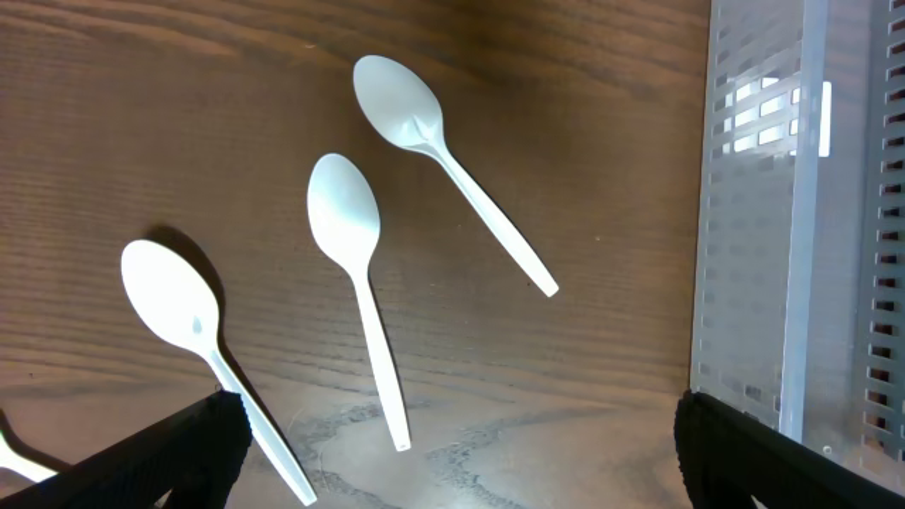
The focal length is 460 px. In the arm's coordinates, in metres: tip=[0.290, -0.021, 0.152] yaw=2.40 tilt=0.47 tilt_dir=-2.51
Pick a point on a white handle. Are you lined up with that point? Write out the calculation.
White handle: at (378, 348)
Going straight down, the gripper lands at: (425, 316)
Error right in the picture: about -0.026 m
Error up in the picture: about -0.018 m
Picture right, in the arm's axes = (cos(yaw), sin(yaw)) = (cos(2.40), sin(2.40)) = (-0.737, 0.675)
Picture up, in the arm's axes = (-sin(yaw), cos(yaw)) = (-0.675, -0.737)
Move = error right * picture right + error up * picture up = -0.026 * (-0.737, 0.675) + (-0.018) * (-0.675, -0.737) = (0.031, -0.004) m
Target = tip + move = (0.290, -0.021) + (0.031, -0.004) = (0.321, -0.025) m
Distance to move = sqrt(0.031^2 + (-0.004)^2) = 0.031 m
Lined up (within 0.02 m)? 0.031 >= 0.02, so no
